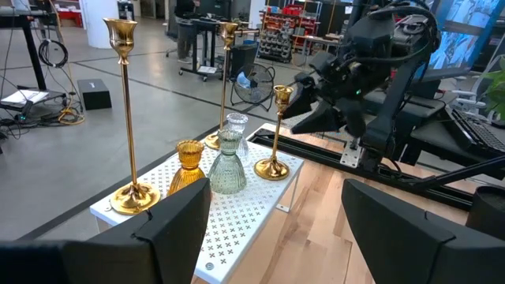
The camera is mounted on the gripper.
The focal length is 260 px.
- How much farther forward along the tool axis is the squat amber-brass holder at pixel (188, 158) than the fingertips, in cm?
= 20.8
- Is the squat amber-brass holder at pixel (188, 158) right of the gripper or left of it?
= left
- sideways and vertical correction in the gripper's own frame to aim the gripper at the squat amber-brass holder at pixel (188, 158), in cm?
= 9.6 to the left, 7.6 down
